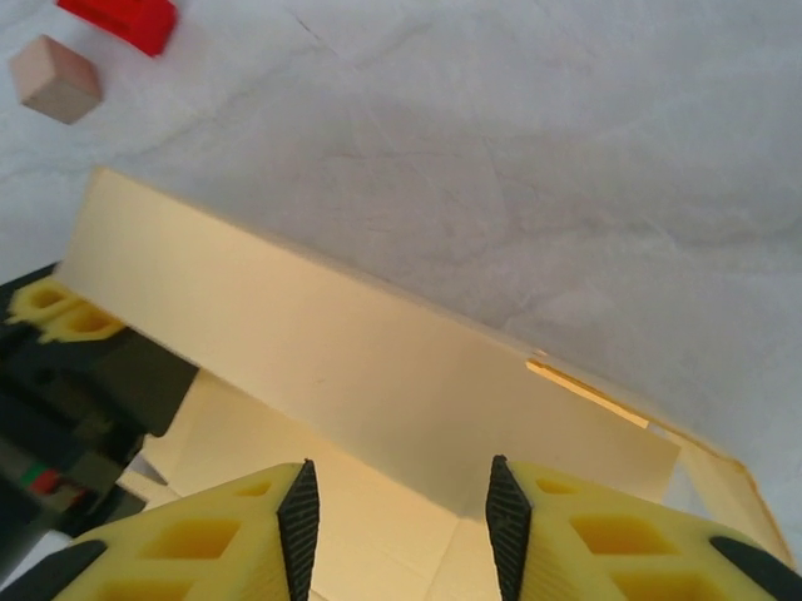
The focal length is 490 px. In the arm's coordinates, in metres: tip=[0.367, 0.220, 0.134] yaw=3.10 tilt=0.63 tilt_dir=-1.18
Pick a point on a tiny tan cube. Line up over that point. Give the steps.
Tiny tan cube: pixel (57, 82)
Where the gripper would land: (433, 460)
Error right in the picture ≈ -0.227 m
Error up in the picture ≈ 0.178 m
Picture right, in the arm's axes = (cos(yaw), sin(yaw)) = (cos(3.10), sin(3.10)) = (-0.999, 0.042)
Picture up, in the arm's axes = (-sin(yaw), cos(yaw)) = (-0.042, -0.999)
Move = error right × picture right + error up × picture up = -0.227 × (-0.999, 0.042) + 0.178 × (-0.042, -0.999) = (0.219, -0.187) m
New position = tip + move = (0.367, 0.220) + (0.219, -0.187) = (0.586, 0.033) m
Distance to move = √(0.219² + (-0.187)²) = 0.288 m
Lined up already (within 0.02 m)? 0.288 ≥ 0.02, so no
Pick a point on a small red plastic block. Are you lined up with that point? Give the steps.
Small red plastic block: pixel (143, 24)
Where the gripper would land: (433, 460)
Error right in the picture ≈ -0.174 m
Error up in the picture ≈ 0.204 m
Picture right, in the arm's axes = (cos(yaw), sin(yaw)) = (cos(3.10), sin(3.10)) = (-0.999, 0.042)
Picture up, in the arm's axes = (-sin(yaw), cos(yaw)) = (-0.042, -0.999)
Move = error right × picture right + error up × picture up = -0.174 × (-0.999, 0.042) + 0.204 × (-0.042, -0.999) = (0.165, -0.211) m
New position = tip + move = (0.367, 0.220) + (0.165, -0.211) = (0.532, 0.009) m
Distance to move = √(0.165² + (-0.211)²) = 0.268 m
Lined up (within 0.02 m)? 0.268 ≥ 0.02, so no
